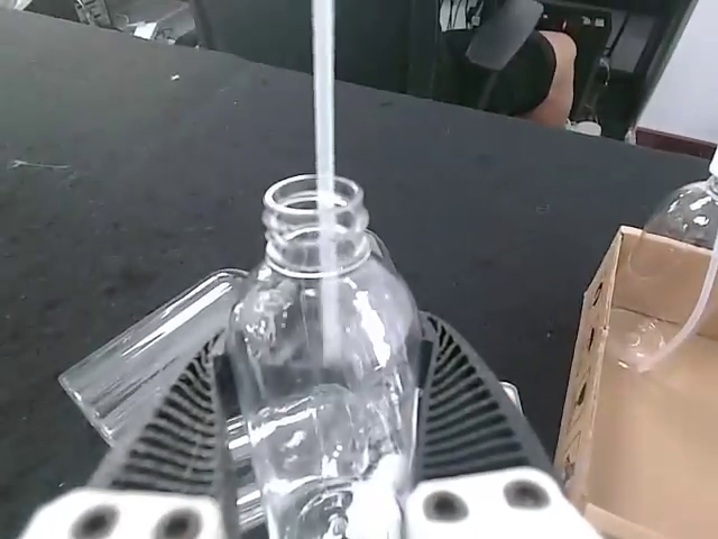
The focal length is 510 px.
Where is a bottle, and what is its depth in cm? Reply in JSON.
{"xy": [330, 410], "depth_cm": 11.8}
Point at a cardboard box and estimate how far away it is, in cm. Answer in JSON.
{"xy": [636, 451], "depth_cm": 23.0}
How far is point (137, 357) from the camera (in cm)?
25.0
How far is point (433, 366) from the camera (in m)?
0.113
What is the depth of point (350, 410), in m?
0.119
